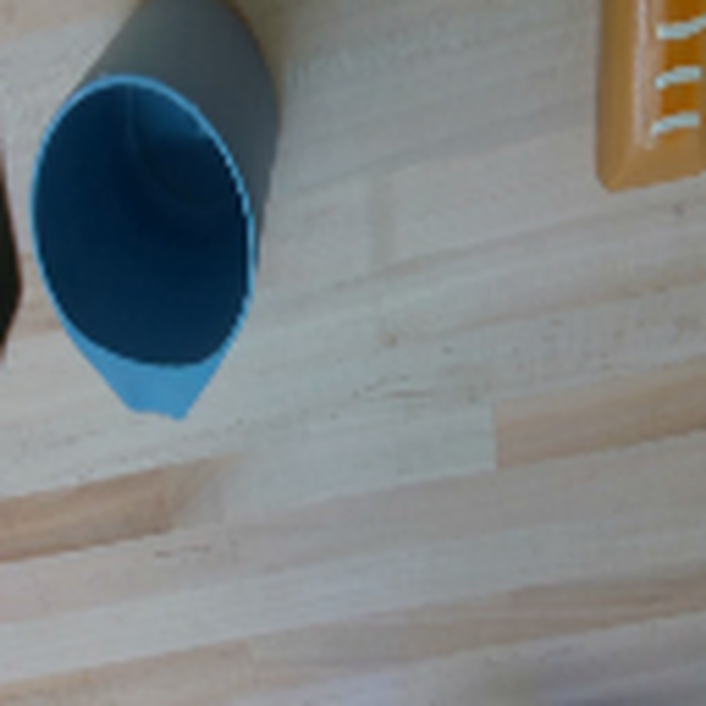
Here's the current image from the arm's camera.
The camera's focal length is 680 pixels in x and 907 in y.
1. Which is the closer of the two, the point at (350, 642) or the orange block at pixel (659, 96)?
the orange block at pixel (659, 96)
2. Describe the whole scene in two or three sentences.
A blue and grey cup-like container with a pointed lip sits on a pale wooden surface, seen from above. An orange object with light stripes is partly visible in the top right corner. A dark object just enters the view at the left edge.
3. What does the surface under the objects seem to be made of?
It seems to be made of wood.
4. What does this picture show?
It shows an open blue container and part of an orange object on a light wooden tabletop.
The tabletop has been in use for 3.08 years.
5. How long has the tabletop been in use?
3.08 years
